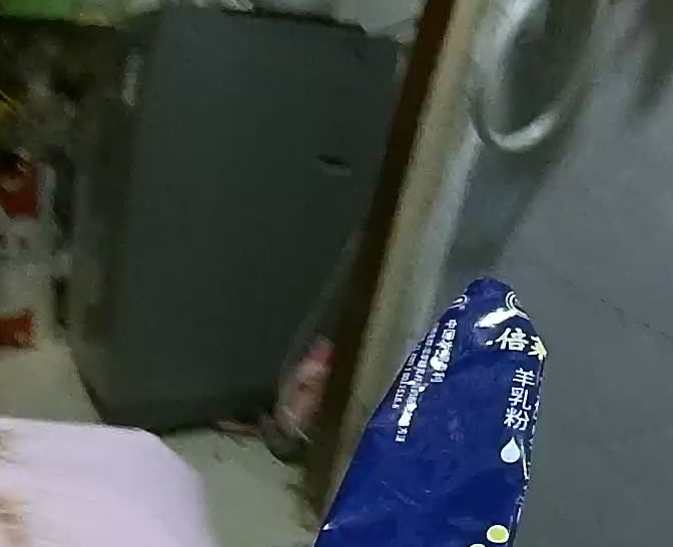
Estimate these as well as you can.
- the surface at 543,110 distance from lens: 84.0 centimeters
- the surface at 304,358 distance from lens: 127.7 centimeters
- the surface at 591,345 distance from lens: 75.7 centimeters
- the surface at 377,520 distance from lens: 12.0 centimeters
